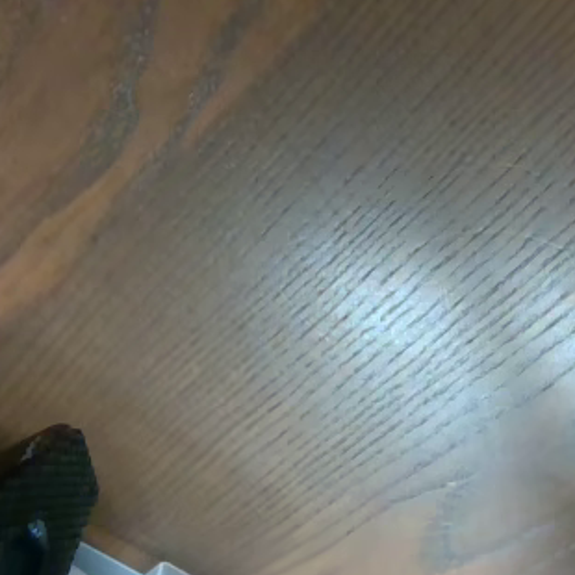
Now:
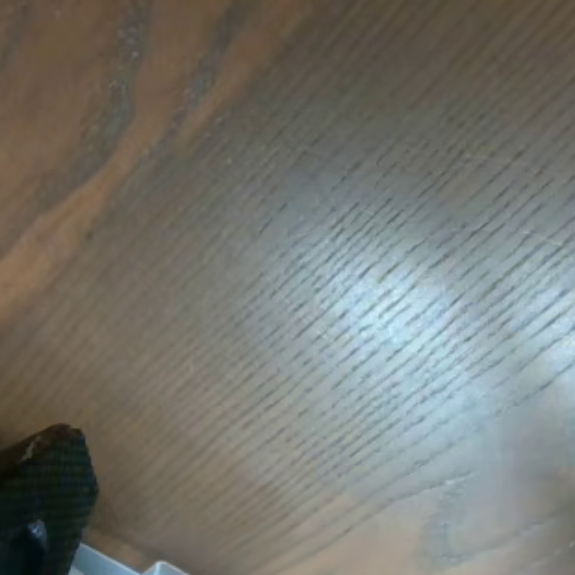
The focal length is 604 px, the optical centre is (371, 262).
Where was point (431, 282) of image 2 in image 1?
[433, 285]
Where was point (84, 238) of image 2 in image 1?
[89, 241]
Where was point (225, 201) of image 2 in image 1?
[229, 204]
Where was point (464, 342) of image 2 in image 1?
[466, 344]
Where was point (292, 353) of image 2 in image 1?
[294, 355]
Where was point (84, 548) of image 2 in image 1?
[86, 548]
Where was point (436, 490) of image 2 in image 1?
[438, 492]
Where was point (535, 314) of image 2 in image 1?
[536, 316]
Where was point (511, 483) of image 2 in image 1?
[512, 484]
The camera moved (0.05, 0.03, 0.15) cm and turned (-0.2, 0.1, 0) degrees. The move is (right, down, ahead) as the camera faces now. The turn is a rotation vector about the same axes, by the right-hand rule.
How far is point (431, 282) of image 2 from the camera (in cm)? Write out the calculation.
Match in image 1: (433, 285)
Lens distortion: small
With the camera's turn undone = (433, 285) rotated by (0.2, -0.1, 0) degrees = (432, 283)
Shift in x = 432 − 431 = 1 px, too small to triangulate
Depth by eye ≈ 21.6 cm
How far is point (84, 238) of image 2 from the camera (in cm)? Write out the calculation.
Match in image 1: (89, 241)
Lens distortion: small
With the camera's turn undone = (89, 241) rotated by (0.2, -0.1, 0) degrees = (88, 239)
Shift in x = 88 − 84 = 4 px, too small to triangulate
Depth by eye ≈ 20.1 cm
